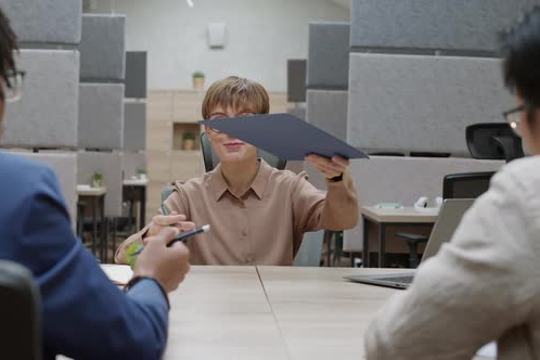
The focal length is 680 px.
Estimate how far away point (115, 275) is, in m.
1.543
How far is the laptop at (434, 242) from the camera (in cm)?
140.2
